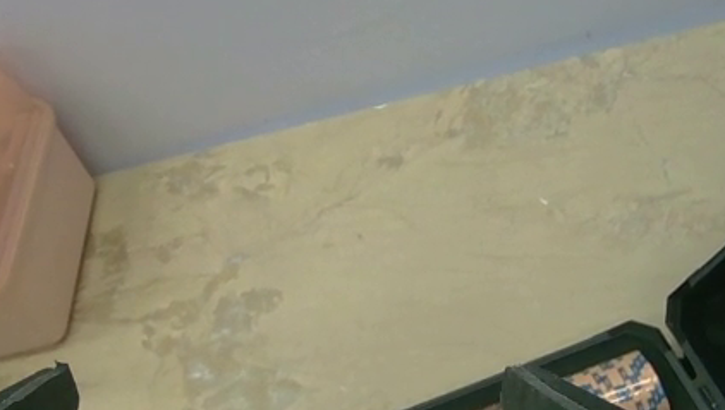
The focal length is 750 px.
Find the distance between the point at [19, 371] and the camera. 63.5 centimeters
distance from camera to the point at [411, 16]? 62.5 centimeters
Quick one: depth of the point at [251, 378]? 56.9 centimeters
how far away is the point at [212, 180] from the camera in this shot 70.2 centimeters
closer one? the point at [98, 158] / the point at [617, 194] the point at [617, 194]
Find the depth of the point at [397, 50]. 65.2 centimeters
